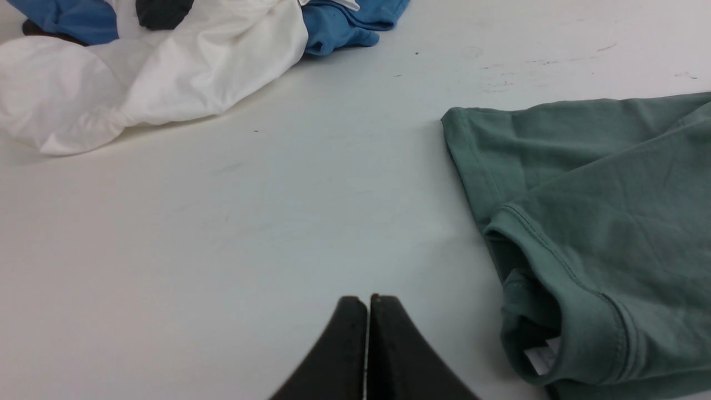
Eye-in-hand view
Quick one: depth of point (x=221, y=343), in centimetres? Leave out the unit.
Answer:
25.8
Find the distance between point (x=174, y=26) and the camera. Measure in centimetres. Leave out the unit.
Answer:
48.3
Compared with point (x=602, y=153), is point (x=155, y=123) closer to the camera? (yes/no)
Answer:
no
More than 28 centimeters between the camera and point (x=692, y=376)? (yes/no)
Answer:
no
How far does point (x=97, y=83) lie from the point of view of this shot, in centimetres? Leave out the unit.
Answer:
46.6
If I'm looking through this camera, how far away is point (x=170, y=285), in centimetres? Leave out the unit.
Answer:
28.9
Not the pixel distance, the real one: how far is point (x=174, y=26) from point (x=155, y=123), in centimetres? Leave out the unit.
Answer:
13.2
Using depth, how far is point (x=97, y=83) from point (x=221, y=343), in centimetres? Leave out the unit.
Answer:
32.6
